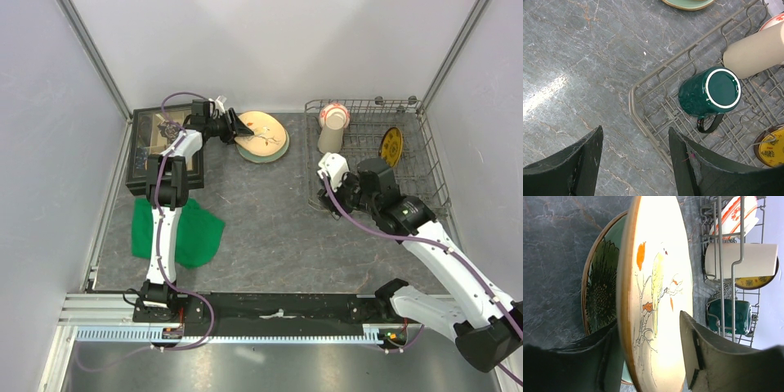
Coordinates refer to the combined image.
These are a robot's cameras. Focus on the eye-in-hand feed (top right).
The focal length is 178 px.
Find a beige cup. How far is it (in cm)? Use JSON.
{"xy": [755, 49], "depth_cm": 32.1}
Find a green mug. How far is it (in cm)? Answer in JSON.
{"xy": [710, 92], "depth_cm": 29.6}
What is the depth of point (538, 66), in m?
0.331
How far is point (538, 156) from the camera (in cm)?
31.8
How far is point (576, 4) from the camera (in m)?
0.355
